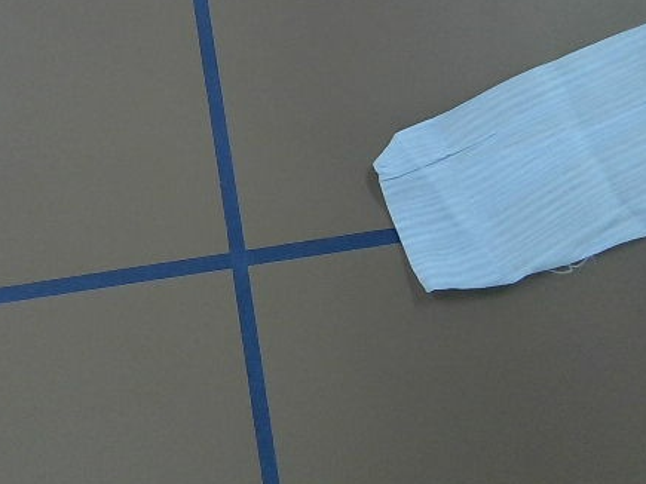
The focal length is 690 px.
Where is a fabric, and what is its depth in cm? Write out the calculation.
Location: (590, 153)
Edges: (541, 65), (610, 245)
Apparent size = √((610 − 541)² + (245 − 65)²) = 193 px
Physical size ≈ 12.2 cm
Distance from the camera = focal length × physical size ÷ apparent size = 690 × 12.2 ÷ 193 = 43.6 cm
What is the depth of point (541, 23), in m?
0.46
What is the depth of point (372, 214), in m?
0.44
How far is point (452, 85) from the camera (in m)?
0.45
